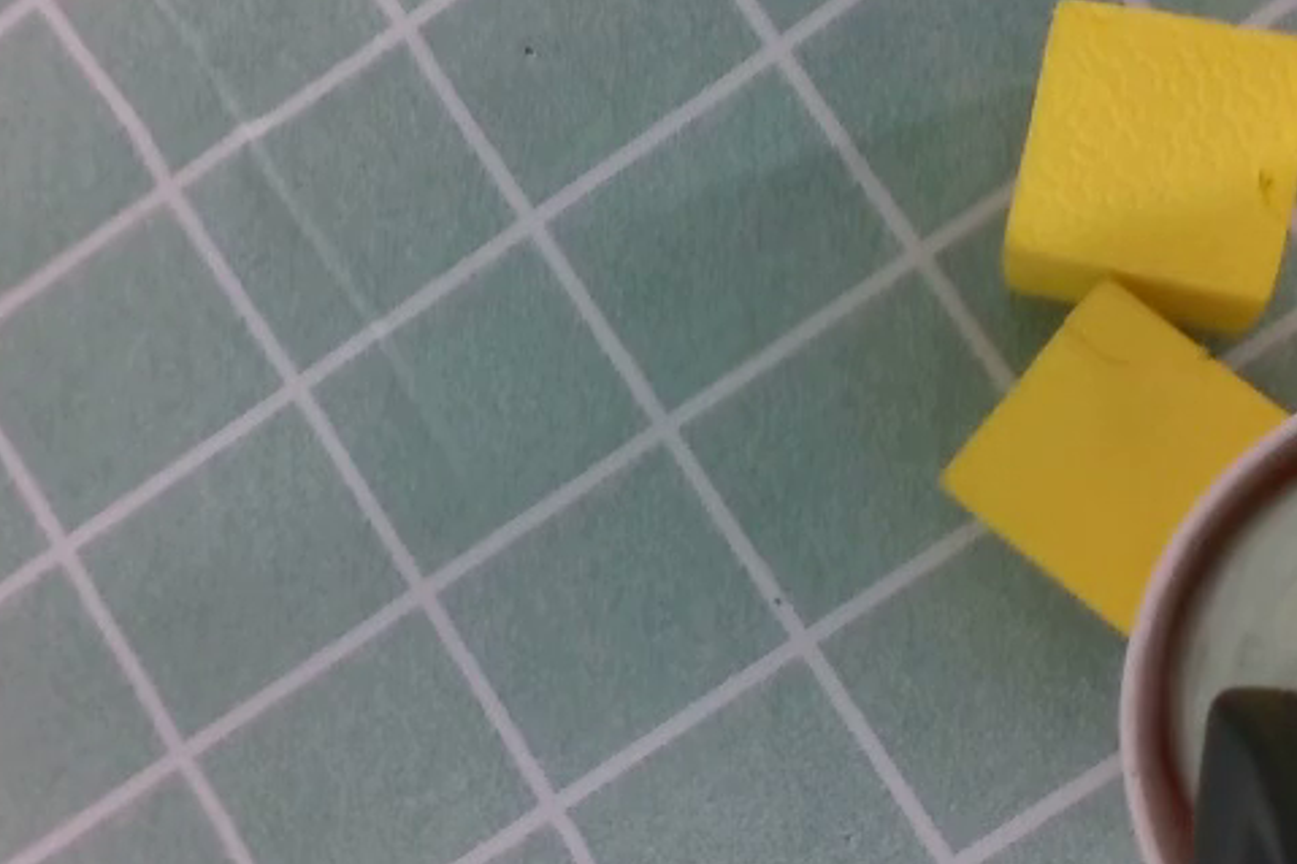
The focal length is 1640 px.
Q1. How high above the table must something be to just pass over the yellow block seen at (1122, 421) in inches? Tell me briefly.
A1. Its top is 1.6 in up.

